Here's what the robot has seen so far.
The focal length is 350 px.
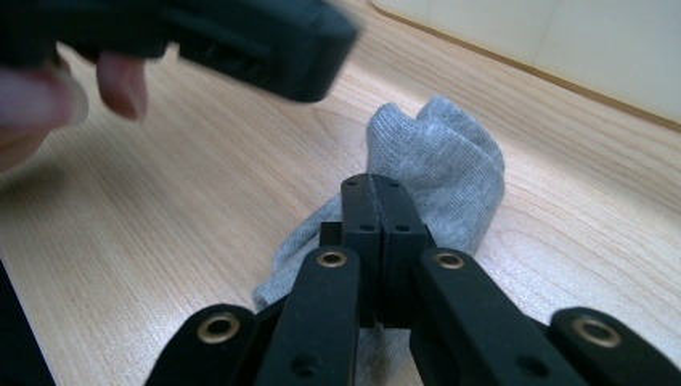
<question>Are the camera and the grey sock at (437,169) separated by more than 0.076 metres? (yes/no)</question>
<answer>yes</answer>
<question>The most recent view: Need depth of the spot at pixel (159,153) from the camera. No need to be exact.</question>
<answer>0.16 metres</answer>
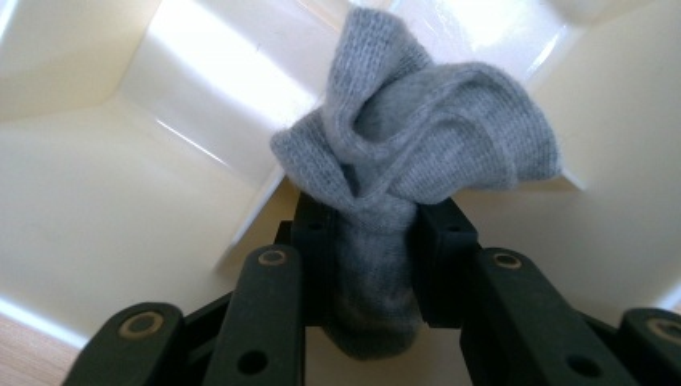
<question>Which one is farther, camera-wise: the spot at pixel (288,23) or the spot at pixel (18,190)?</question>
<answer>the spot at pixel (288,23)</answer>
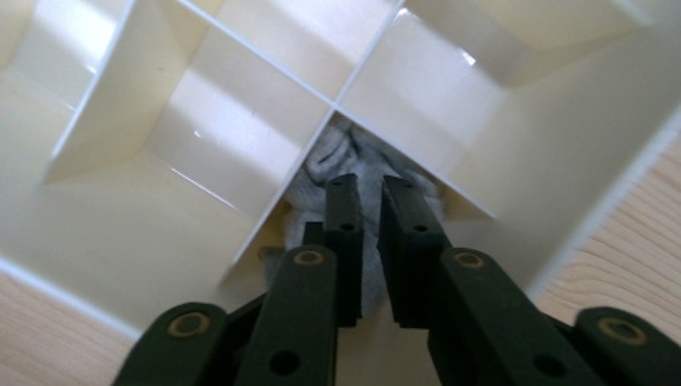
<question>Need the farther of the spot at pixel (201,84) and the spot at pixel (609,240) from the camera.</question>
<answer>the spot at pixel (609,240)</answer>
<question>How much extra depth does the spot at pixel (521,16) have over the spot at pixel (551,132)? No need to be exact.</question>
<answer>0.02 metres</answer>
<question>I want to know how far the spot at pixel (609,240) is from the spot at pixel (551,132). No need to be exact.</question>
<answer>0.09 metres</answer>
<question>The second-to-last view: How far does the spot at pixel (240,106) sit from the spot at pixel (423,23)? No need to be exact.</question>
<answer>0.06 metres</answer>
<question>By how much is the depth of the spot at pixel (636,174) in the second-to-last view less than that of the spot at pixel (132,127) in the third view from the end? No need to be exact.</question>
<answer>0.11 metres</answer>
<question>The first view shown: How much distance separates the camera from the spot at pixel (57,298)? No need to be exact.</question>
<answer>0.13 metres</answer>
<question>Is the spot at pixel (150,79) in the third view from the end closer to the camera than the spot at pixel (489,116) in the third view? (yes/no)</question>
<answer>no</answer>
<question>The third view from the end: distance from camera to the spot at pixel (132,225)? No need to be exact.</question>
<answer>0.14 metres</answer>
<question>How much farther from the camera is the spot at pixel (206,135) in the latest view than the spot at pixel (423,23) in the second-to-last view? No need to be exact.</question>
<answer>0.03 metres</answer>
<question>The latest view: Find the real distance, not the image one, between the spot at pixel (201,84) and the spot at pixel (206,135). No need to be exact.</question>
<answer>0.02 metres</answer>
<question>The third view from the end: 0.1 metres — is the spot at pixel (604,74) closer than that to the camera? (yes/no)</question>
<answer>no</answer>
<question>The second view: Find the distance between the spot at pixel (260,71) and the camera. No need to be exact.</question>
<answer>0.11 metres</answer>
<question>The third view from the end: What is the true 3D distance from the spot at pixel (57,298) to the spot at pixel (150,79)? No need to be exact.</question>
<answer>0.12 metres</answer>
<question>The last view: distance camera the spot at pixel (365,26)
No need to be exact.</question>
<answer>0.13 metres</answer>
